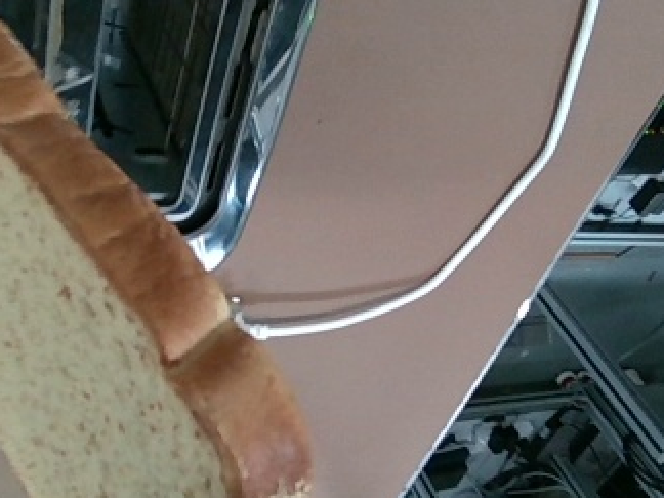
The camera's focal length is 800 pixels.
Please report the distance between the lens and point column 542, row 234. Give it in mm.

697 millimetres.

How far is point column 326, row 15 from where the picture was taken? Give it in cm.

47.8 centimetres.

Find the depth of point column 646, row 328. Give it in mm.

2553 millimetres.

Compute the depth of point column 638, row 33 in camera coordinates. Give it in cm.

58.4 centimetres.

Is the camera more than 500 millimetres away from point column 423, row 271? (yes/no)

Yes.

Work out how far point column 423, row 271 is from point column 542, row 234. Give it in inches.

4.4 inches.

